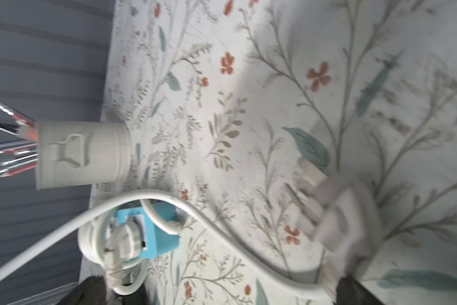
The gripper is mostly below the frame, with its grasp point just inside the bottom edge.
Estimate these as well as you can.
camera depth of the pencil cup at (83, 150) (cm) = 32
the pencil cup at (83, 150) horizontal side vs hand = left
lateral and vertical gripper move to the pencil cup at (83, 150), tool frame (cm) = left: 19 / down: 5
